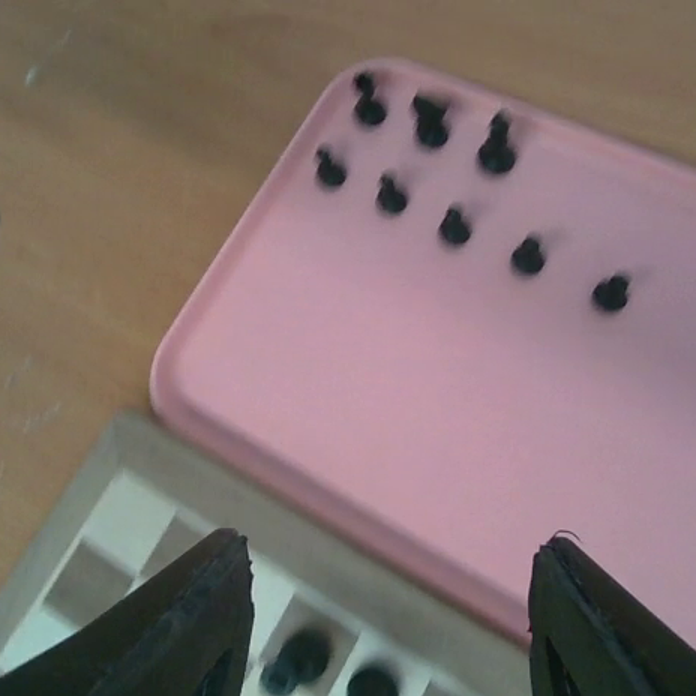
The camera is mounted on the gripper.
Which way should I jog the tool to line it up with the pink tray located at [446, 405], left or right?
right
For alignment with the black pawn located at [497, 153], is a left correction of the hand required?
no
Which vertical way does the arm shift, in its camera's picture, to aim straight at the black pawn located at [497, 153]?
up
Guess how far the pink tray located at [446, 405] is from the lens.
26.9 centimetres
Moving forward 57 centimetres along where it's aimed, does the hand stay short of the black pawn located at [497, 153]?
no
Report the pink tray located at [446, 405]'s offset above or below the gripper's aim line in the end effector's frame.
down by 6.4 centimetres
